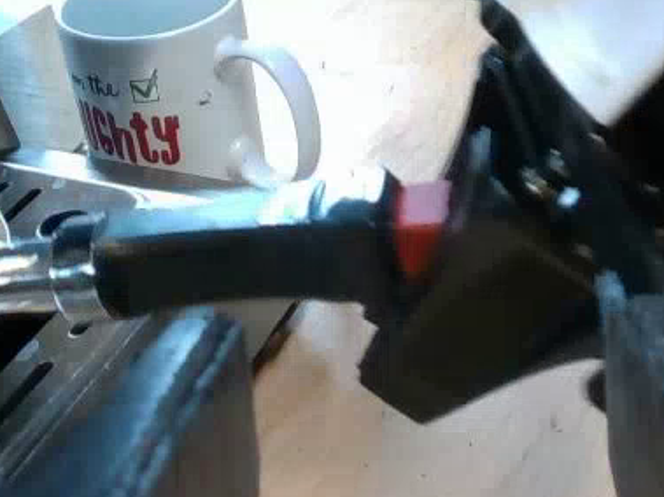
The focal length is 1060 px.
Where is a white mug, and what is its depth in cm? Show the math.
Pixel: (158, 49)
Endpoints: (78, 107), (291, 56)
Span in pixels = √((291 − 78)² + (107 − 56)²) = 219 px
Real span ≈ 9.9 cm
Distance from the camera = focal length × real span / span in pixels = 1060 × 9.9 / 219 = 47.9 cm
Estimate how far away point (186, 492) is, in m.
0.098
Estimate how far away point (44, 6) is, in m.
0.507
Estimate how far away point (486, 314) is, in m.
0.218
